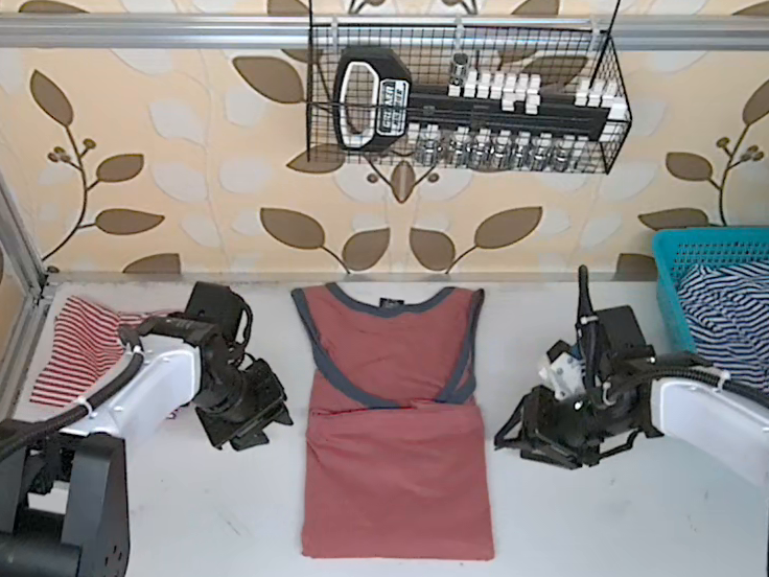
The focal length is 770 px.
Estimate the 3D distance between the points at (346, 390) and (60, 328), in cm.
42.3
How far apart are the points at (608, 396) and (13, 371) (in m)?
0.880
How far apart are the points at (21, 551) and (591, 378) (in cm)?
56.4
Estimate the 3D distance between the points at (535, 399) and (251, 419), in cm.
32.2
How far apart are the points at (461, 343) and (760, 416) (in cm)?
56.6
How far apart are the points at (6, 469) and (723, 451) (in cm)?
54.7
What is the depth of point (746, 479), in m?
0.598
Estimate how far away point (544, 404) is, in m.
0.873
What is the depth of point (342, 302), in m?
1.189
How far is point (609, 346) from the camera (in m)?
0.798
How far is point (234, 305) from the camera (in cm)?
83.1
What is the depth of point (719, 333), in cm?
109.7
